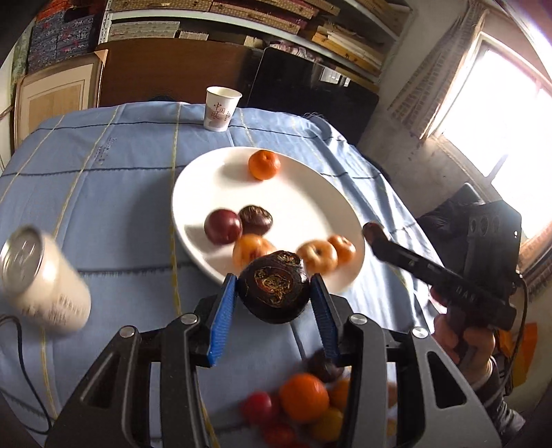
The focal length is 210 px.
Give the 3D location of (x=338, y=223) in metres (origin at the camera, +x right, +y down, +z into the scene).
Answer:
(0.100, -0.006, 0.314)

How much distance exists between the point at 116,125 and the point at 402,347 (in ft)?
1.666

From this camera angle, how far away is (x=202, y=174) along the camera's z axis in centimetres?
26.1

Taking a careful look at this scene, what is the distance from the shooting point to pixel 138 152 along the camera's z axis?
0.280 m

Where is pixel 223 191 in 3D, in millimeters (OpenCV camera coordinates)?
(-68, -48, 280)

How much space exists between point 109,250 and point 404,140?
172.3 cm

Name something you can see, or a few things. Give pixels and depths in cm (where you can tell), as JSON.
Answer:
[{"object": "dark mangosteen", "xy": [274, 293], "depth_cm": 11.1}, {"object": "tangerine", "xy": [264, 165], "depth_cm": 29.7}, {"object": "white drink can", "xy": [41, 283]}, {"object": "blue cloth", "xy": [114, 193], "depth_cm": 21.9}, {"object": "paper cup", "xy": [221, 109], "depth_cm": 35.7}, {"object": "white oval plate", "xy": [304, 207], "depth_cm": 32.2}]

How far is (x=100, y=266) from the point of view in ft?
0.528

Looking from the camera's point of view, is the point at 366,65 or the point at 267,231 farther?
the point at 366,65

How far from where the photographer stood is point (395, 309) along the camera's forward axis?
260 millimetres

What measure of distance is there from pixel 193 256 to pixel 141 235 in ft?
0.268

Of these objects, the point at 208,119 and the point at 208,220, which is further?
the point at 208,119

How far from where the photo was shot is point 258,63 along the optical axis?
943mm

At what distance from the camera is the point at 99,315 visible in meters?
0.133

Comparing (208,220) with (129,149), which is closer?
(208,220)

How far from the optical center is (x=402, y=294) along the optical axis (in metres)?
0.270

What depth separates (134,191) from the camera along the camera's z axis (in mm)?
232

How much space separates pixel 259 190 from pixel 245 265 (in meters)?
0.153
